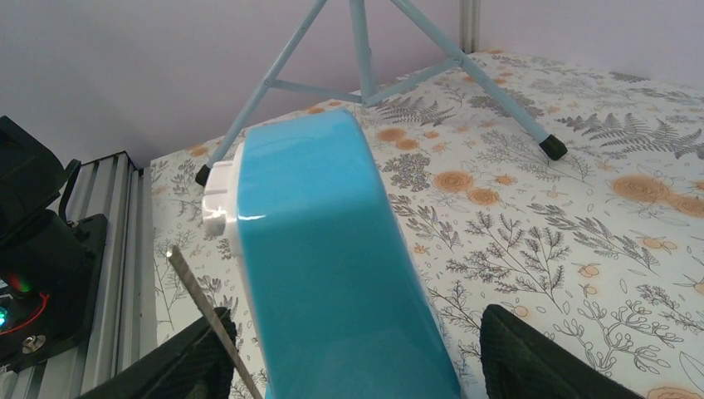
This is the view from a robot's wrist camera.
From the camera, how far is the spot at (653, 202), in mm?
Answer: ~318 mm
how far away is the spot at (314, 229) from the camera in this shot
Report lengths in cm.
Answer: ~5.7 cm
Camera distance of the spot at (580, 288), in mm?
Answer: ~259 mm
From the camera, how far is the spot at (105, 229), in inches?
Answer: ~16.4 in
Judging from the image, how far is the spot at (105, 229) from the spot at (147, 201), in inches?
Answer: ~2.5 in
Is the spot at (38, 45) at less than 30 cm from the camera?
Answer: no
